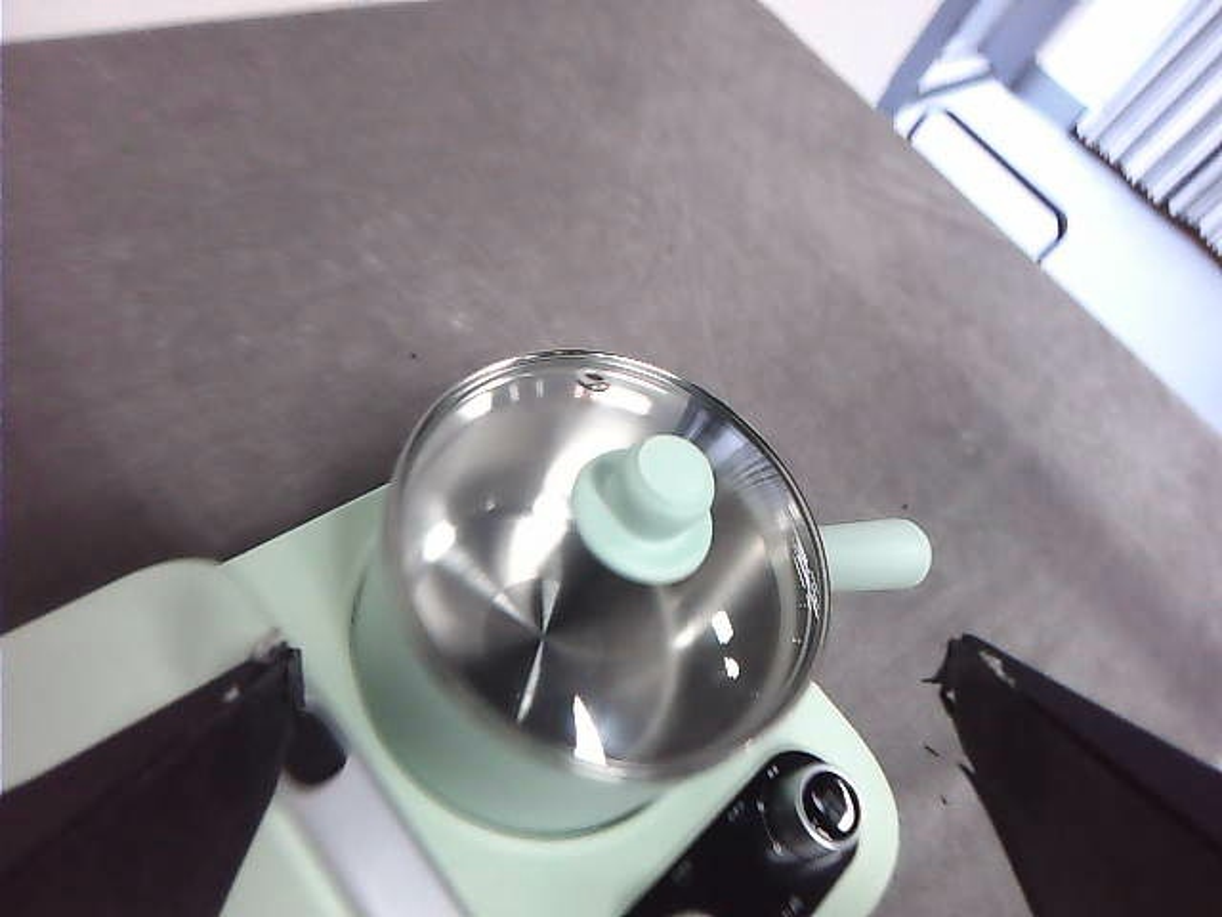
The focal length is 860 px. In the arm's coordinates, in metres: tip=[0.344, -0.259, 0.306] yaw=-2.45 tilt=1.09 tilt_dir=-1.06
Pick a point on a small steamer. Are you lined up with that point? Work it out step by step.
Small steamer: at (575, 767)
Where the gripper would land if lowered straight down: below the picture
Gap right in the picture ≈ 0.028 m
Gap up in the picture ≈ 0.037 m
Picture right, in the arm's axes = (cos(yaw), sin(yaw)) = (cos(-2.45), sin(-2.45)) = (-0.770, -0.638)
Picture up, in the arm's axes = (-sin(yaw), cos(yaw)) = (0.638, -0.770)
Move = gap right × picture right + gap up × picture up = 0.028 × (-0.770, -0.638) + 0.037 × (0.638, -0.770) = (0.002, -0.046) m
New position = tip + move = (0.344, -0.259) + (0.002, -0.046) = (0.346, -0.305) m
Length of the move = √(0.002² + (-0.046)²) = 0.046 m
Lined up (within 0.02 m)? 0.046 ≥ 0.02, so no
